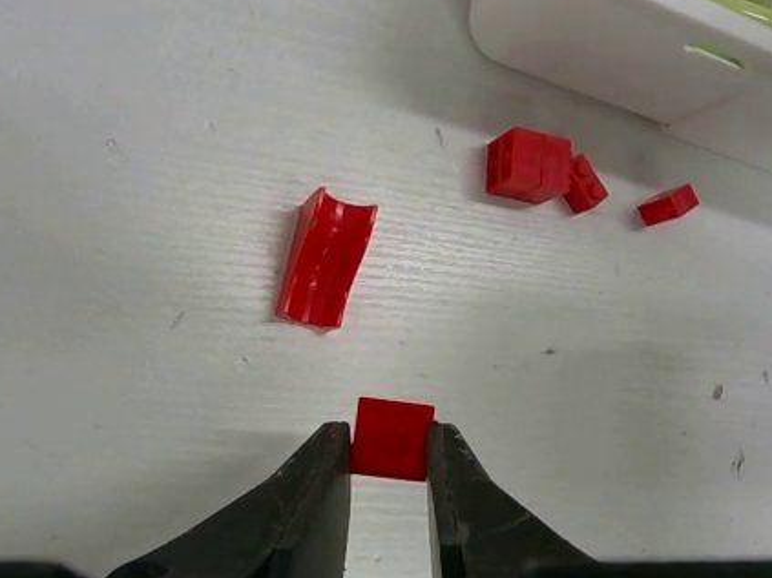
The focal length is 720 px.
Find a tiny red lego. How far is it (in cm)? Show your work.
Position in the image: (676, 203)
Endpoints: (640, 215), (696, 197)
Apparent size = √((696 − 640)² + (215 − 197)²) = 59 px
Physical size ≈ 1.8 cm
Distance from the camera = focal length × physical size ÷ apparent size = 720 × 1.8 ÷ 59 = 22.0 cm
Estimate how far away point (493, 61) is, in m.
0.218
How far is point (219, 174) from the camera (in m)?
0.183
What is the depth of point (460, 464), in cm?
11.7
